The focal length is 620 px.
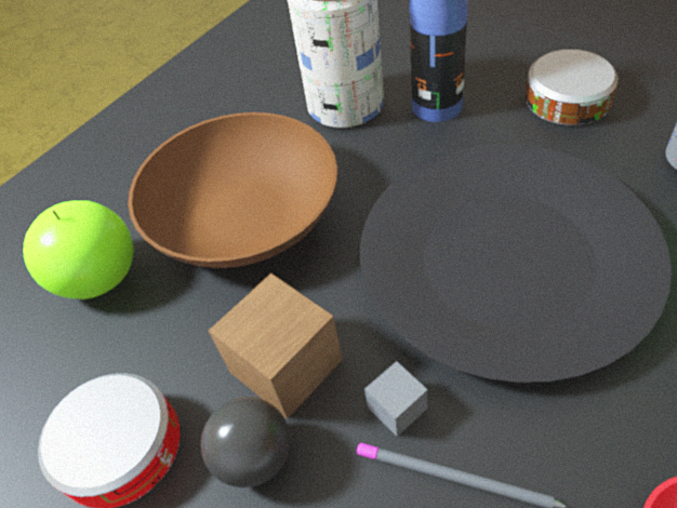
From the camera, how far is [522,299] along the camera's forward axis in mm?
476

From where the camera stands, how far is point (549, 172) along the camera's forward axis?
1.788 feet

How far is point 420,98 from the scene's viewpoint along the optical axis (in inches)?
24.16

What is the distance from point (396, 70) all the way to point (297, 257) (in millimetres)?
276

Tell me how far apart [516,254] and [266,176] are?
245 millimetres

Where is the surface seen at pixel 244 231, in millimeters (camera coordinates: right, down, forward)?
(-83, -20, 554)

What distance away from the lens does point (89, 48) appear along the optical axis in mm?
2075

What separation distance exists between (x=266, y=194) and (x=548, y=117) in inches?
11.24

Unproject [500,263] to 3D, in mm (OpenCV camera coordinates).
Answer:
(133, 8, 501)

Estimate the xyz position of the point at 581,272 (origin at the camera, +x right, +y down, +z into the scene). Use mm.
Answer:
(195, 15, 485)

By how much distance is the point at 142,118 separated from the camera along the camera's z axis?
0.68 m

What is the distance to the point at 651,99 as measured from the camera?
0.61 metres

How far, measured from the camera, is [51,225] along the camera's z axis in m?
0.48

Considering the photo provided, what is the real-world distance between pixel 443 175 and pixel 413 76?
4.54 inches

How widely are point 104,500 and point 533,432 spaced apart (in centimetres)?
28.4

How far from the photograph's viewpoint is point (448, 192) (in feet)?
1.80

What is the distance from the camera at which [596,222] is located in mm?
510
